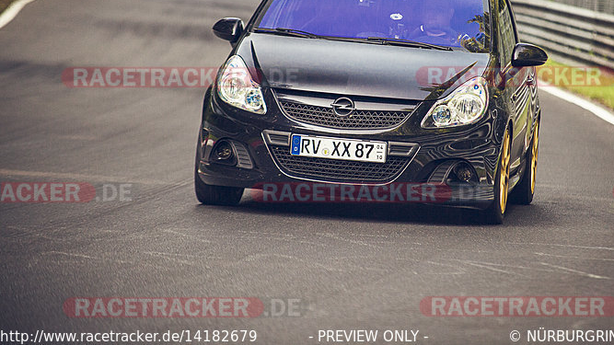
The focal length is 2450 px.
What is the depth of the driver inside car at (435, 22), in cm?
1651.6
